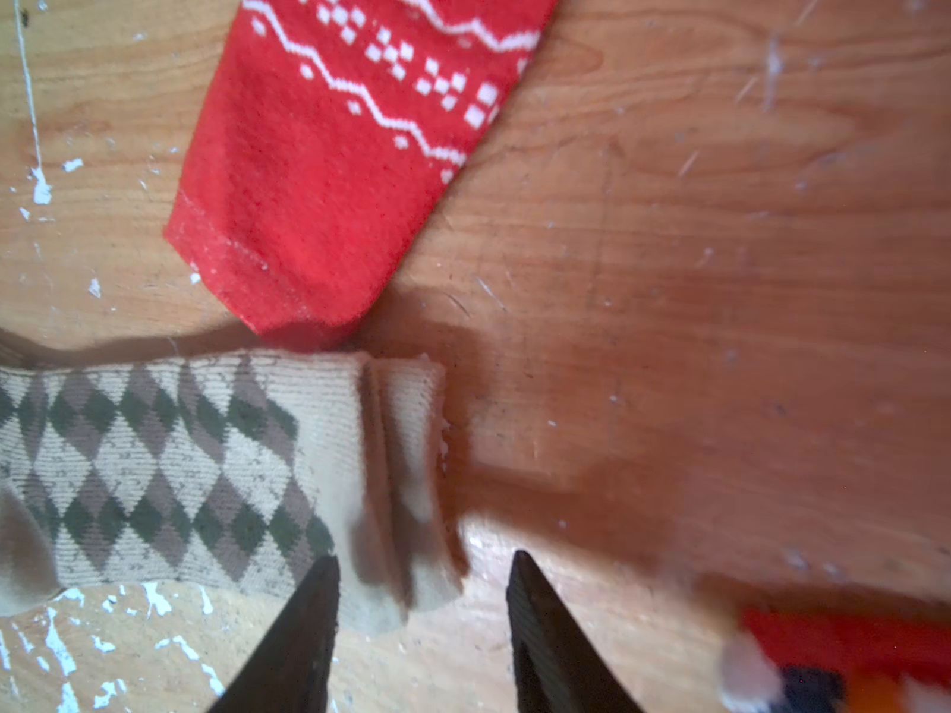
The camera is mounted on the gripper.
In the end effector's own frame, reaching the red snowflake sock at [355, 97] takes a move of 19 millimeters left, 96 millimeters up and 58 millimeters forward.
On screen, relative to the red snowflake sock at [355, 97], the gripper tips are lower.
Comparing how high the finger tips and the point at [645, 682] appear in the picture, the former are higher.
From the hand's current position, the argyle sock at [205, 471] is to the left.
